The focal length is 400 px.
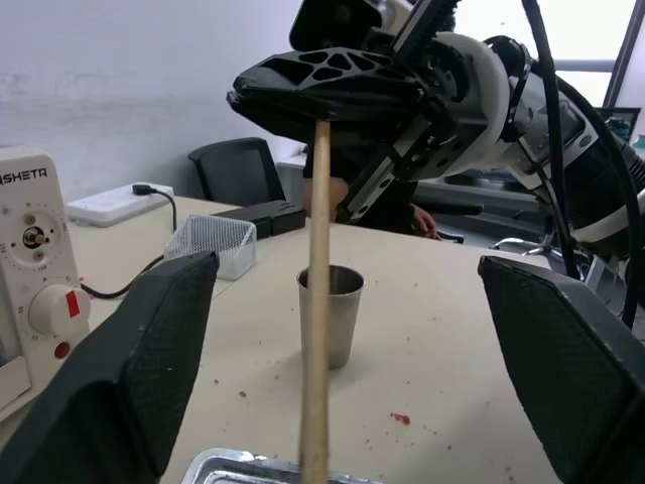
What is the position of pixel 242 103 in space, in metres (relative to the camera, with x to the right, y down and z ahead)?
(-0.024, -0.044, 0.124)

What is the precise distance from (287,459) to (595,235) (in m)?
0.26

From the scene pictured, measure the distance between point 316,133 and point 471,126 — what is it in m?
0.07

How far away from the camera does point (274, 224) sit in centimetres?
70.6

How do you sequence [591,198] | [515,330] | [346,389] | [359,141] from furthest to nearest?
[346,389] → [591,198] → [359,141] → [515,330]

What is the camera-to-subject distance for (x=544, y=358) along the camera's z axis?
0.07 meters

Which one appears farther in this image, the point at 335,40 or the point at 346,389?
the point at 346,389

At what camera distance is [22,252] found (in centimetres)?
26.5

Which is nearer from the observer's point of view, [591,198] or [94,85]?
[591,198]

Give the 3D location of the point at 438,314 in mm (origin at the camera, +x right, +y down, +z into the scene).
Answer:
(146, 85, 485)

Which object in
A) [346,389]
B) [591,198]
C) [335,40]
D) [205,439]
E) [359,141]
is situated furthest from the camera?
[346,389]

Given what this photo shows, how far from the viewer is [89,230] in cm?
69.5

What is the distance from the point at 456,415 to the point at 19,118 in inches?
30.60

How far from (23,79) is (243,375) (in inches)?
25.38

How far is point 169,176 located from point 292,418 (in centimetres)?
81.8

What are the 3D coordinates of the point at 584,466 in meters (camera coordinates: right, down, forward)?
(0.044, 0.037, 0.065)

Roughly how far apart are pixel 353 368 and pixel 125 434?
13.36 inches

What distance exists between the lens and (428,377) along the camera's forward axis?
0.37m

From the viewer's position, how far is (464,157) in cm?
18.9

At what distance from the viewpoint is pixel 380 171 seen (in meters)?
0.18

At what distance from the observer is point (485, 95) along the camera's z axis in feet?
0.60

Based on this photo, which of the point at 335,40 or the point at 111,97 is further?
the point at 111,97

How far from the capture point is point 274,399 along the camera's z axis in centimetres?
33.8
